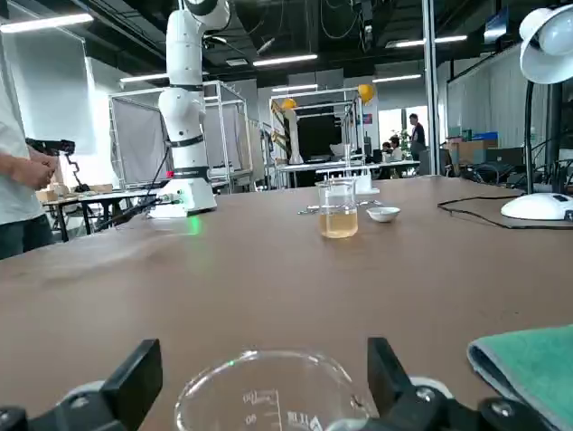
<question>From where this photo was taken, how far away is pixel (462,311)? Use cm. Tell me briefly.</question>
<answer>About 31.3 cm from the camera.</answer>
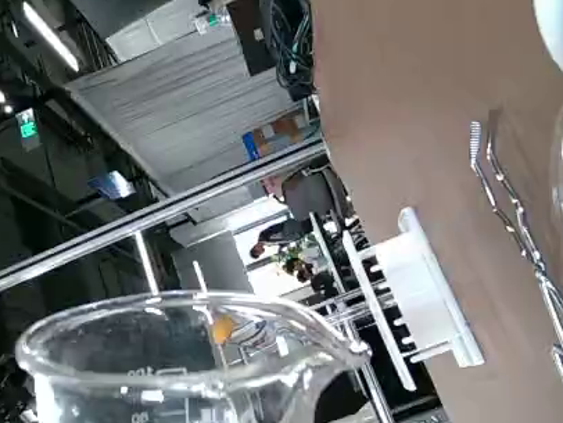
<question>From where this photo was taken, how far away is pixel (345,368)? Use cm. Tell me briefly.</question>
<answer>About 13.4 cm from the camera.</answer>
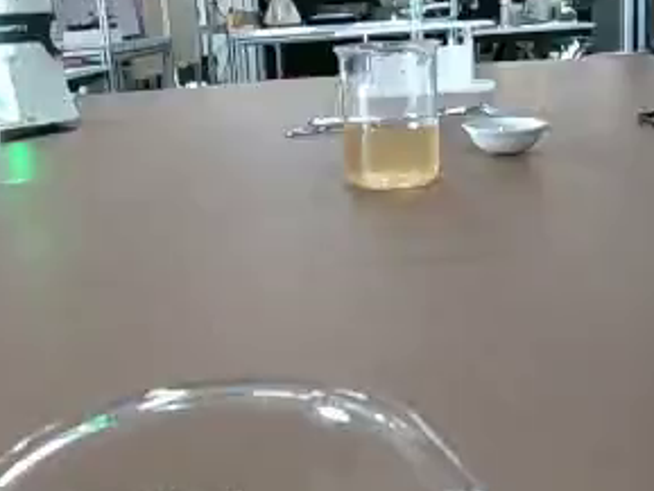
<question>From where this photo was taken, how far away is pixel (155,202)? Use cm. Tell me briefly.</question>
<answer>About 64.8 cm from the camera.</answer>
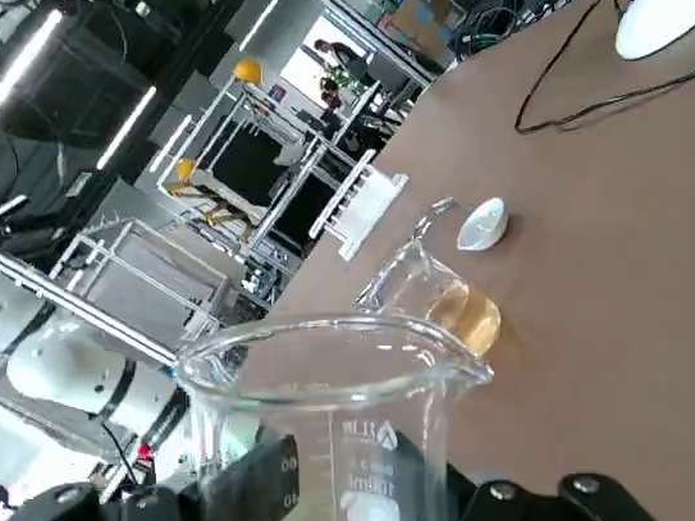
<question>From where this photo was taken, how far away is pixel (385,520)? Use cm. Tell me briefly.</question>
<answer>About 11.2 cm from the camera.</answer>
